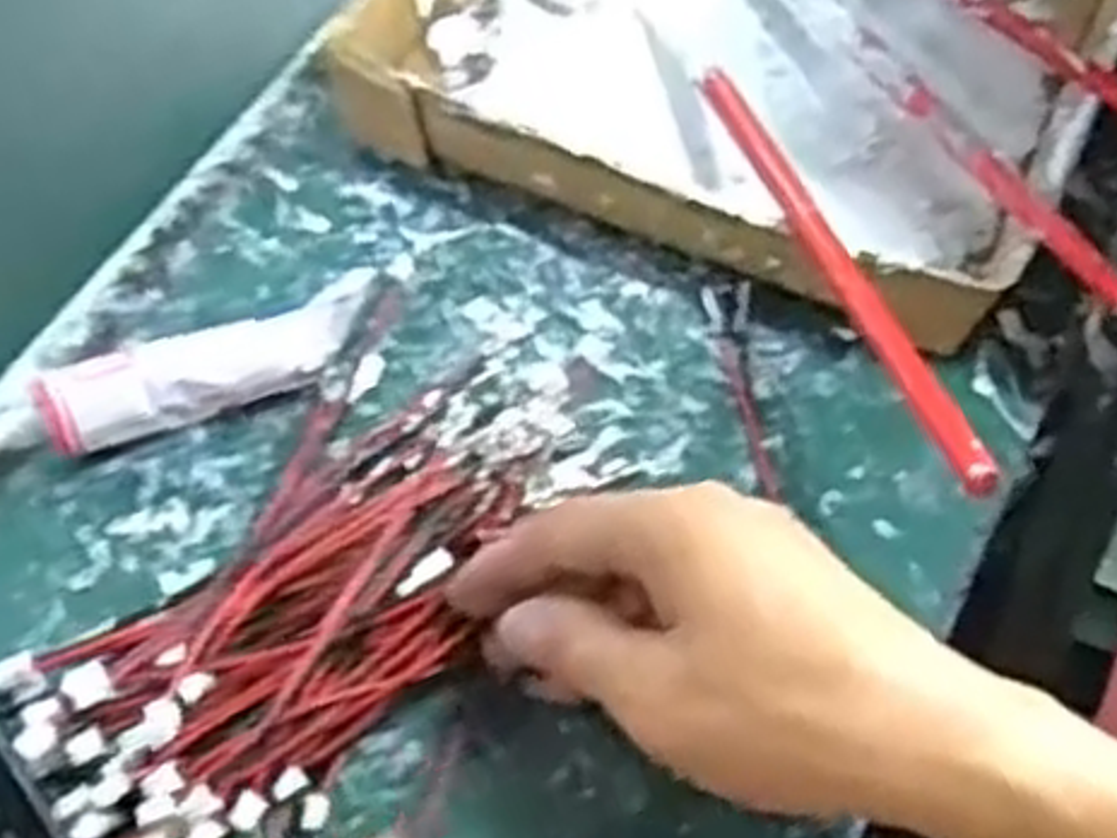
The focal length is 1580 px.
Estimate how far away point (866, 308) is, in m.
0.455
